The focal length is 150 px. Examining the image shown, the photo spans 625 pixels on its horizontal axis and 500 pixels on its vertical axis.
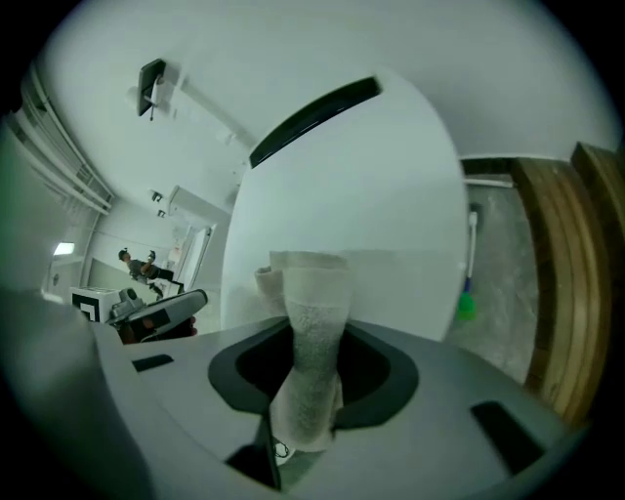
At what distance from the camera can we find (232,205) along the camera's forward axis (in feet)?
4.149

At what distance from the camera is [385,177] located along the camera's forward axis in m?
0.113

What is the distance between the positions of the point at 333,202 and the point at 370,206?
39mm

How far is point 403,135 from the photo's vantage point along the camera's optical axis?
107 millimetres

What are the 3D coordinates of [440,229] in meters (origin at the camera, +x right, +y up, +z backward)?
(0.085, 0.012, -0.080)

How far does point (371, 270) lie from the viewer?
105mm

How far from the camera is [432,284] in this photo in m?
0.077

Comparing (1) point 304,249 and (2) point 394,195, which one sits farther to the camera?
(1) point 304,249

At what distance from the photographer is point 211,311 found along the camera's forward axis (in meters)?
1.362

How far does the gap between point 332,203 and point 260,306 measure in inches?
5.97

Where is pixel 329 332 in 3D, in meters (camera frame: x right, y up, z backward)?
(0.010, -0.051, -0.083)

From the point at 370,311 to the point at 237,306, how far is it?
0.204 meters

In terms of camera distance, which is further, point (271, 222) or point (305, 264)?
point (271, 222)

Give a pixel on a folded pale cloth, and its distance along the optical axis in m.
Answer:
(311,323), 0.081 m

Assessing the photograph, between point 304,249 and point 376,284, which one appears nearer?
point 376,284

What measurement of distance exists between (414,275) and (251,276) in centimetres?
19.8

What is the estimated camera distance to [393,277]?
0.310 ft

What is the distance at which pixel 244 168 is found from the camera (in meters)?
0.760
